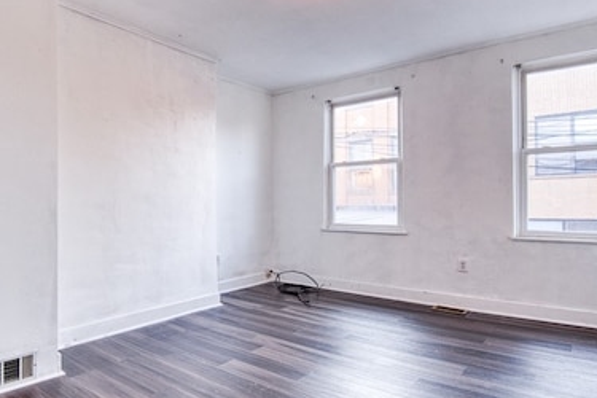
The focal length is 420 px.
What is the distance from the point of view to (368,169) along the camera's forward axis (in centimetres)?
507

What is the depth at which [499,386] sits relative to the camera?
2662 mm

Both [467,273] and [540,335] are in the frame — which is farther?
[467,273]

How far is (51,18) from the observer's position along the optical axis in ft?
7.74

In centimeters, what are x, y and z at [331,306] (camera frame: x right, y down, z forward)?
(29, 106, 438)

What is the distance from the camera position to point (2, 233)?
7.05ft

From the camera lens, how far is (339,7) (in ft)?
10.6

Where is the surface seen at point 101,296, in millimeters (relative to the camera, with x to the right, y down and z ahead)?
(-1576, 778, 3170)

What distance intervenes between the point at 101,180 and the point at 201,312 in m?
1.59

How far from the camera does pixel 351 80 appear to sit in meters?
5.08

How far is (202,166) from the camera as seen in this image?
13.6ft

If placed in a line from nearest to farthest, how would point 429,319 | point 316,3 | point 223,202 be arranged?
point 316,3 → point 429,319 → point 223,202

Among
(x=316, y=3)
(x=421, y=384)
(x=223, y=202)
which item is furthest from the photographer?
(x=223, y=202)

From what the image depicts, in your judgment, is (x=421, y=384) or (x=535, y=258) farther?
(x=535, y=258)

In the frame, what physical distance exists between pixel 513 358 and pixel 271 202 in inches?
127

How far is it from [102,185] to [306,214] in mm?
2764

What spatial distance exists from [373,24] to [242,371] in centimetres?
288

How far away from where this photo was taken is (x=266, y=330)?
3.51 meters

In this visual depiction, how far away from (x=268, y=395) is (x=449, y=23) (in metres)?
3.18

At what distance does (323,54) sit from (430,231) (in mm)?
2100

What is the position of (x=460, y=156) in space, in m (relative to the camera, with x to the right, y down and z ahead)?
(1.54, -0.43, 4.45)

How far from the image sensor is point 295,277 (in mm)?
5443

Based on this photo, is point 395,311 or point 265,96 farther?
point 265,96
